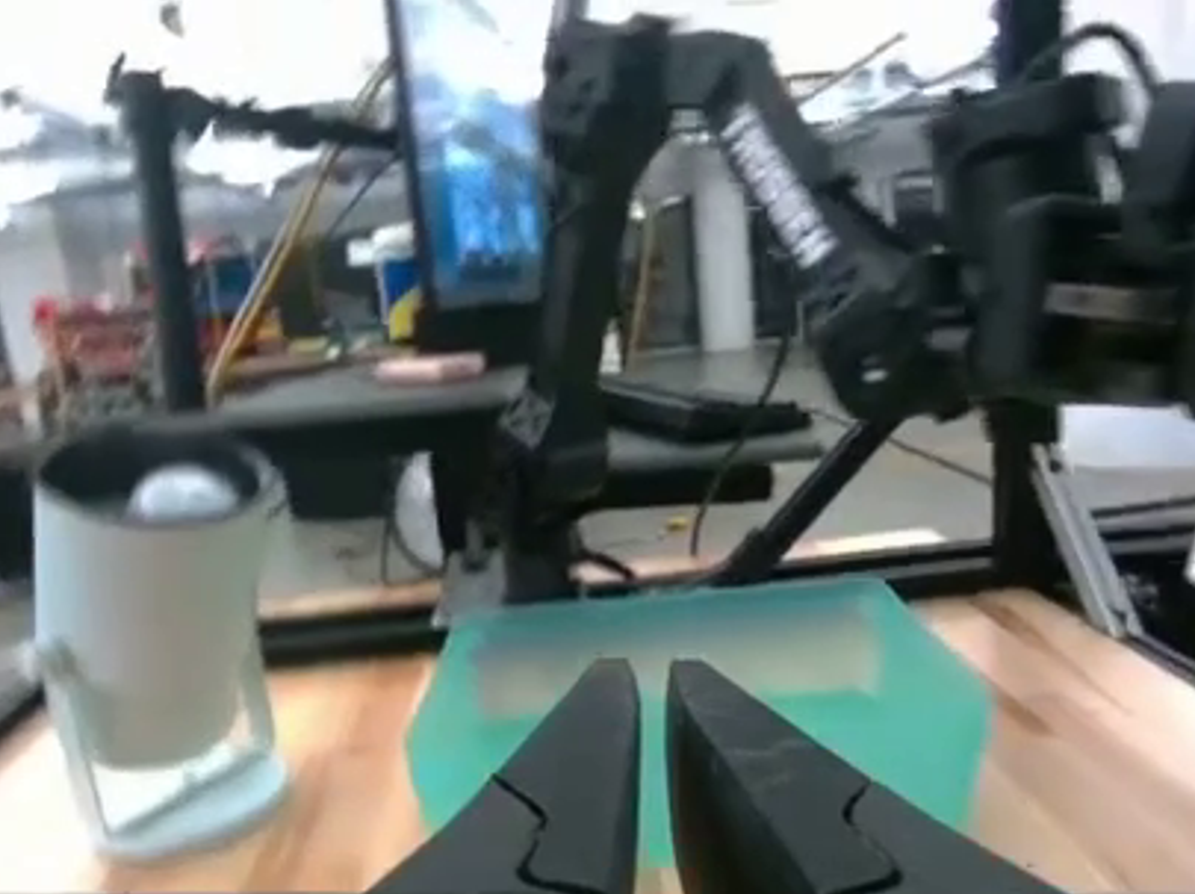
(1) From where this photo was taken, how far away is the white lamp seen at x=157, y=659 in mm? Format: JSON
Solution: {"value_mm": 539}
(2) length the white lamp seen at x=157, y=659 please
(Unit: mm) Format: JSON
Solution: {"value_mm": 261}
